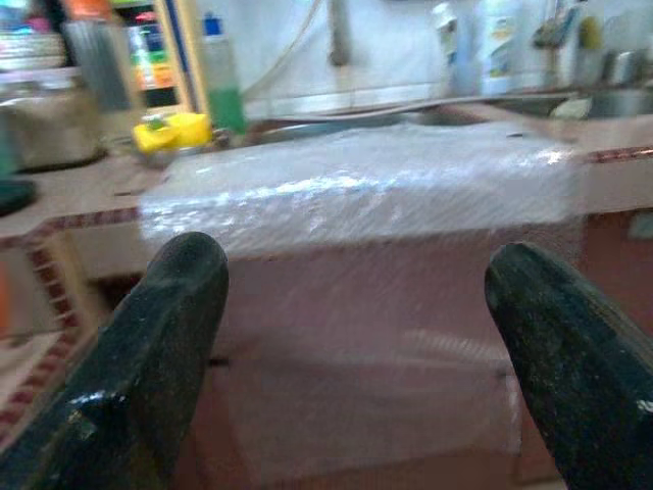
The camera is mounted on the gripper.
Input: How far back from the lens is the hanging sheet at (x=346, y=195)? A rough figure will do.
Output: about 43 cm
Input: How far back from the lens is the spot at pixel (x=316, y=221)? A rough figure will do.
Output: about 43 cm
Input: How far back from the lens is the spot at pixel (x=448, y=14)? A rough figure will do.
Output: about 80 cm
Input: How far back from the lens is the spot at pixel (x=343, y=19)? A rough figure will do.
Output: about 88 cm
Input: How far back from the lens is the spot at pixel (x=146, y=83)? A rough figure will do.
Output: about 72 cm
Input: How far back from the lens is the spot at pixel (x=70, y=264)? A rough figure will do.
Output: about 44 cm
